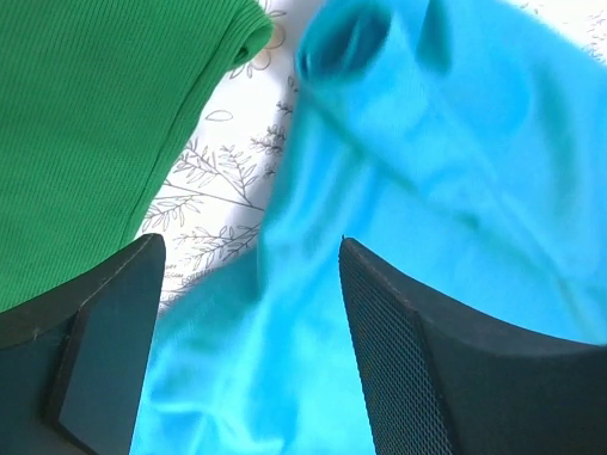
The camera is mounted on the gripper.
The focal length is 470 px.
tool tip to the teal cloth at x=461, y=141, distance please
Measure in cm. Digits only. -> 13.9
